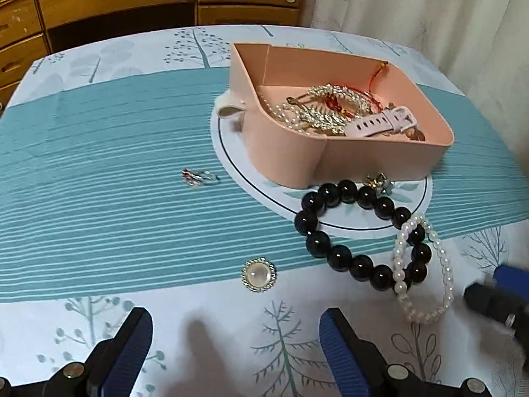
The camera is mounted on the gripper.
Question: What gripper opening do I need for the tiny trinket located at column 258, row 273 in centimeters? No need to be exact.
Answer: About 2 centimetres.

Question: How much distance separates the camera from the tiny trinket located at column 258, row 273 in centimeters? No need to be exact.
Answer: About 17 centimetres.

